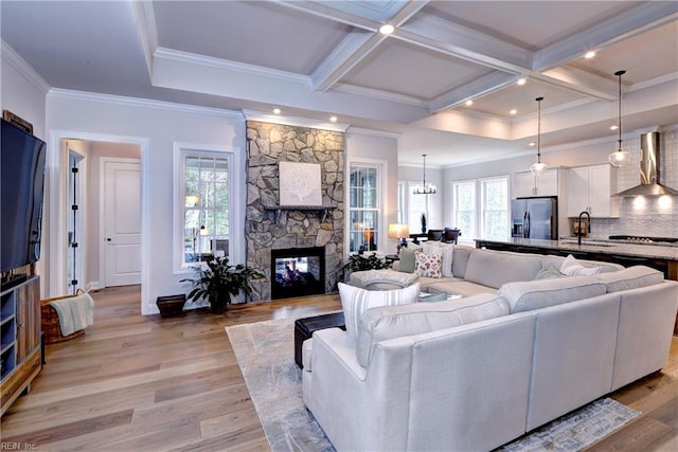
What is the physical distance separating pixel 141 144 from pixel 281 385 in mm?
3731

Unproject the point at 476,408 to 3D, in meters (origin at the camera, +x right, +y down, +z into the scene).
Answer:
(0.68, 0.90, 1.64)

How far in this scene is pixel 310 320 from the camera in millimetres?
2881

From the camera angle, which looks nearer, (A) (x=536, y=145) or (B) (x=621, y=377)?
(B) (x=621, y=377)

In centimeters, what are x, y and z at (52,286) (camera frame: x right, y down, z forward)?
(-352, 74, 409)

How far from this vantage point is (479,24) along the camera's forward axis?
129 inches

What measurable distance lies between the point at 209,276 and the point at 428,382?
371cm

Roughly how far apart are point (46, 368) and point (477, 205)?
8969 mm

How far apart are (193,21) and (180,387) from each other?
3.25 m

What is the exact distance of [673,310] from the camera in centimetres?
256

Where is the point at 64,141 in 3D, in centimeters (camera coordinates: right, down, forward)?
(-352, -108, 426)

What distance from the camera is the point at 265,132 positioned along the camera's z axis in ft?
16.4

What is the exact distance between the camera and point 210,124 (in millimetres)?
4797

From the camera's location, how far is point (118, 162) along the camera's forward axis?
594 cm

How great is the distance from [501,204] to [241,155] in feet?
21.6

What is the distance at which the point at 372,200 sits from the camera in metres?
6.25

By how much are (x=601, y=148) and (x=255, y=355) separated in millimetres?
7069

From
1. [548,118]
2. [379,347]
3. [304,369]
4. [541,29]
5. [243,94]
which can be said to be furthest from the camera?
[548,118]

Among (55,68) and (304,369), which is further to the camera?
(55,68)

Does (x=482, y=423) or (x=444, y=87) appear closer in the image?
(x=482, y=423)

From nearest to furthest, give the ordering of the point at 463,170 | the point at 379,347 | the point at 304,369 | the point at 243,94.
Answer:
the point at 379,347 → the point at 304,369 → the point at 243,94 → the point at 463,170

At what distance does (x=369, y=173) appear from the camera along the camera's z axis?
6.20 meters

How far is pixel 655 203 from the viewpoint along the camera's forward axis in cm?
568
